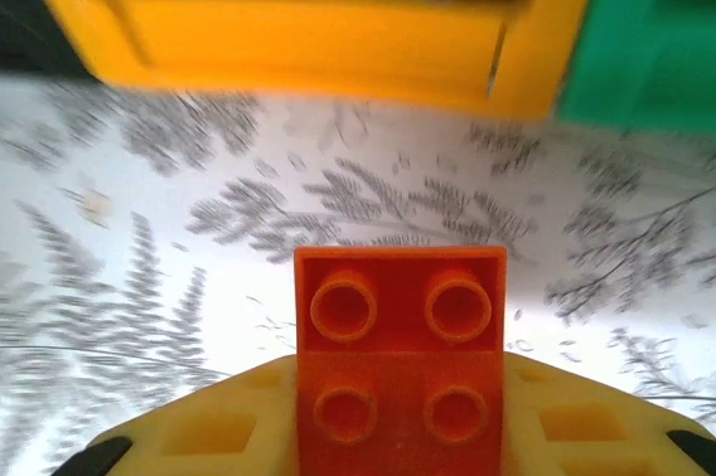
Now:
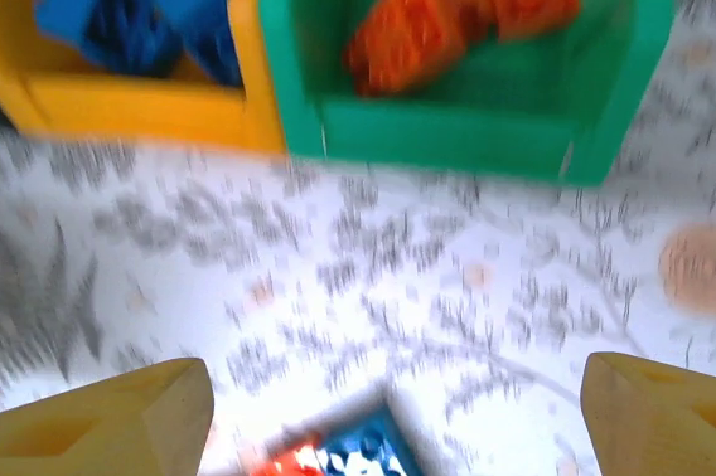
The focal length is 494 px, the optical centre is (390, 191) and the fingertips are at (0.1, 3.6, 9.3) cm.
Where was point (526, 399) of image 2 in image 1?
out of view
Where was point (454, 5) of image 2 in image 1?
out of view
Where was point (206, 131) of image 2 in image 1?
[422, 74]
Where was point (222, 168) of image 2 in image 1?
[393, 137]
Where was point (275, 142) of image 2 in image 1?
[544, 93]
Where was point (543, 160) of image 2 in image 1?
out of view
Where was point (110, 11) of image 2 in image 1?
out of view
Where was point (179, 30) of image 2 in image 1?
out of view
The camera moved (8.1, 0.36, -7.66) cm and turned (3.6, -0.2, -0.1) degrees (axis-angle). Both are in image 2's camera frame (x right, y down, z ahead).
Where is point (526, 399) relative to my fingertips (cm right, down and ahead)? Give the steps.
Same point in image 1: out of view, so can't triangulate
Estimated depth ≈ 20.8 cm
Right of the camera ≈ 5.8 cm
Down from the camera ≈ 8.9 cm
Offset = (right, down, depth) - fingertips = (5.8, 8.9, 20.8) - (0.1, 3.6, 9.3) = (5.7, 5.3, 11.5) cm
Between the fingers? no
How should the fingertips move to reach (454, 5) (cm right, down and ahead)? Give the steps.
Same point in image 1: out of view, so can't triangulate
Estimated depth ≈ 18.5 cm
Right of the camera = (x - centre x) * depth / focal length = (454 - 390) * 18.5 / 494 = 2.4 cm
Down from the camera = (y - centre y) * depth / focal length = (5 - 191) * 18.5 / 494 = -7.0 cm
Offset = (right, down, depth) - fingertips = (2.4, -7.0, 18.5) - (0.1, 3.6, 9.3) = (2.3, -10.6, 9.2) cm
Between the fingers? no
